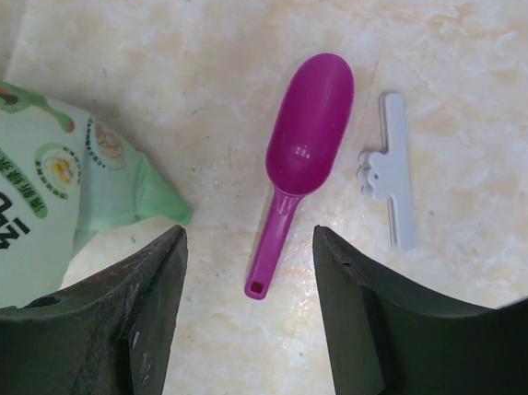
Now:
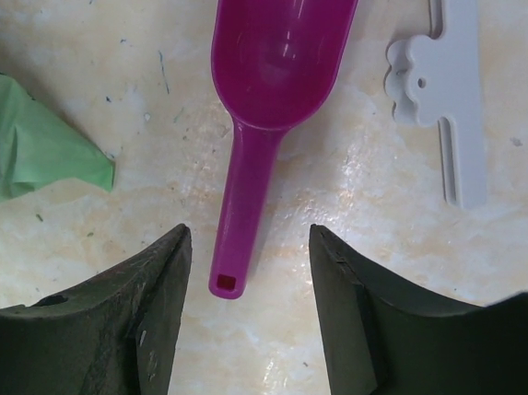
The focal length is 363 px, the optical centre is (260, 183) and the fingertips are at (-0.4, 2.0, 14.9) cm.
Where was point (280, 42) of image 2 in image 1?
[301, 149]
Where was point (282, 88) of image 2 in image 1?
[300, 173]
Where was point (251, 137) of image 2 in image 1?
[281, 198]
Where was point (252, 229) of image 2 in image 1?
[277, 253]
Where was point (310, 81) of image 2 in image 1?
[316, 171]
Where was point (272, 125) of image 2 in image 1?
[294, 193]
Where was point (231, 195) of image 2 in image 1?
[266, 231]
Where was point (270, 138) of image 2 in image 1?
[292, 200]
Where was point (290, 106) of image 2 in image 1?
[305, 183]
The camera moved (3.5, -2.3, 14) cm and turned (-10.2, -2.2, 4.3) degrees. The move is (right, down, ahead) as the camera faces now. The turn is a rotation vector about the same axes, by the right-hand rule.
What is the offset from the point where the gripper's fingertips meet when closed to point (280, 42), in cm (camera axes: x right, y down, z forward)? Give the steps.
Match in image 1: (301, 149)
Lens distortion: small
With the camera's turn undone = (301, 149) rotated by (10.2, 2.2, -4.3) degrees = (312, 78)
Shift in y = 78 − 42 = 36 px
Pixels from centre = 78 − 183 = -105 px
Depth = (focal length × move down − pixels from centre × move ahead) / shift = (363 × (-2.3) − (-105) × 14) / 36 = (-834.9 − (-1470)) / 36 = 635.1 / 36 = 17.6 cm
Right of the camera = (x − centre x) × depth / focal length = (280 − 260) × 17.6 / 363 = 1.0 cm
Down from the camera = (y − centre y) × depth / focal length = (42 − 183) × 17.6 / 363 = -6.8 cm
Offset = (right, down, depth) − fingertips = (1.0, -6.8, 17.6) − (-0.4, 2.0, 14.9) = (1.4, -8.8, 2.7) cm
Between the fingers? no
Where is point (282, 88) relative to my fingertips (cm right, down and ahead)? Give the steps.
Match in image 1: (300, 173)
Lens distortion: small
With the camera's turn undone = (300, 173) rotated by (10.2, 2.2, -4.3) degrees = (312, 104)
Shift in x = 312 − 282 = 30 px
Pixels from centre = 312 − 260 = 52 px
Depth = (focal length × move right − pixels from centre × move ahead) / shift = (363 × 3.5 − 52 × 14) / 30 = (1270.5 − 728) / 30 = 542.5 / 30 = 18.1 cm
Right of the camera = (x − centre x) × depth / focal length = (282 − 260) × 18.1 / 363 = 1.1 cm
Down from the camera = (y − centre y) × depth / focal length = (88 − 183) × 18.1 / 363 = -4.7 cm
Offset = (right, down, depth) − fingertips = (1.1, -4.7, 18.1) − (-0.4, 2.0, 14.9) = (1.5, -6.7, 3.2) cm
Between the fingers? no
